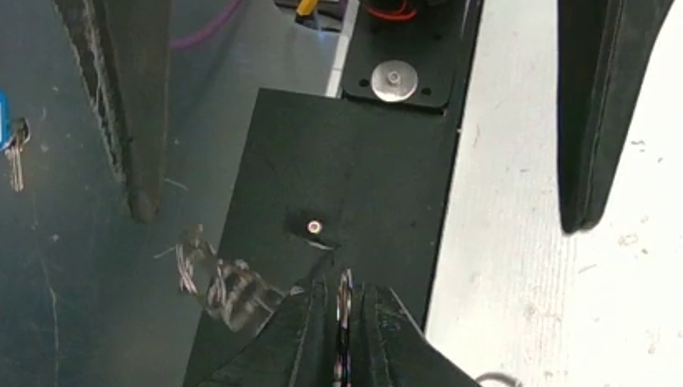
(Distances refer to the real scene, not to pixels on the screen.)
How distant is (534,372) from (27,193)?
33.9 cm

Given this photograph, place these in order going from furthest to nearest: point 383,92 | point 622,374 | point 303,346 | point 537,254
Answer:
1. point 383,92
2. point 537,254
3. point 622,374
4. point 303,346

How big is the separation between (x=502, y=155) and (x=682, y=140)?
110 millimetres

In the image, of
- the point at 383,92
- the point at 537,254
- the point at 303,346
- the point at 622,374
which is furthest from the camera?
the point at 383,92

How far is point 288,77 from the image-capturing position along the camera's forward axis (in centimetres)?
48.0

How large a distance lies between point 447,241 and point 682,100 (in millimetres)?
173

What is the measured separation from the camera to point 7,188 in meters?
0.479

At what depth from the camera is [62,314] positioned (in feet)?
1.465

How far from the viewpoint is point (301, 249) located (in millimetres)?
437

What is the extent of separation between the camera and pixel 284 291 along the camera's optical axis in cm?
43.0

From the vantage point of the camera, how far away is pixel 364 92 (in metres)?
0.465

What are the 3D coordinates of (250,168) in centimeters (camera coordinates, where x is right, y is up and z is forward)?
(-5.8, 1.6, 46.0)

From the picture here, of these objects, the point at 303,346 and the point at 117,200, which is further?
the point at 117,200

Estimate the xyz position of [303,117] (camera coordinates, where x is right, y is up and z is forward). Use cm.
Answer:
(-2.4, 4.9, 46.7)

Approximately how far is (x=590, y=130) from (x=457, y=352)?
0.971 feet

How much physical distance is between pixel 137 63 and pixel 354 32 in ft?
1.124

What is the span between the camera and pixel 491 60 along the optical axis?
47.0 cm

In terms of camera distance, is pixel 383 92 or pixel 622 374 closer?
pixel 622 374

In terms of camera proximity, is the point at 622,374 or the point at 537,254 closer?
the point at 622,374

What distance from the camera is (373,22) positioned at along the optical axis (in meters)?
0.479

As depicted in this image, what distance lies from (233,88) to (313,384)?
39.4 cm

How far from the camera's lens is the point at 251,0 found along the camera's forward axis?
503 millimetres

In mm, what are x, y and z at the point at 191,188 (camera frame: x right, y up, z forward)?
(-95, 3, 463)
